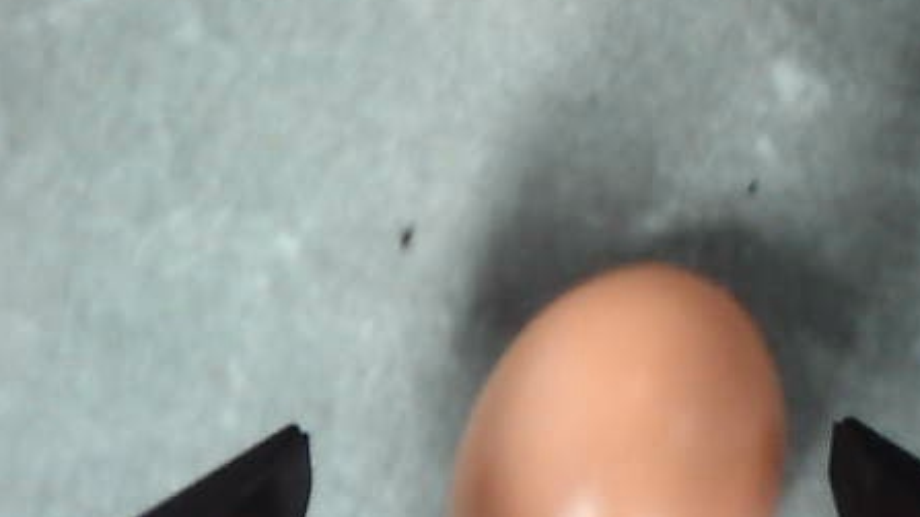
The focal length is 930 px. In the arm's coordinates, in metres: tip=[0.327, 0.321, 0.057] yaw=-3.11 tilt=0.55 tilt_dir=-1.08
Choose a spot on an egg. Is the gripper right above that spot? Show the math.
Egg: pixel (620, 487)
Where the gripper would land: (577, 453)
Gap right in the picture ≈ 0.008 m
Gap up in the picture ≈ -0.002 m
Picture right, in the arm's axes = (cos(yaw), sin(yaw)) = (cos(-3.11), sin(-3.11)) = (-1.000, -0.032)
Picture up, in the arm's axes = (-sin(yaw), cos(yaw)) = (0.032, -1.000)
Move = gap right × picture right + gap up × picture up = 0.008 × (-1.000, -0.032) + (-0.002) × (0.032, -1.000) = (-0.008, 0.002) m
Goal = tip + move = (0.327, 0.321) + (-0.008, 0.002) = (0.319, 0.323) m
Length of the move = √((-0.008)² + 0.002²) = 0.008 m
Lined up (within 0.02 m)? 0.008 < 0.02, so yes
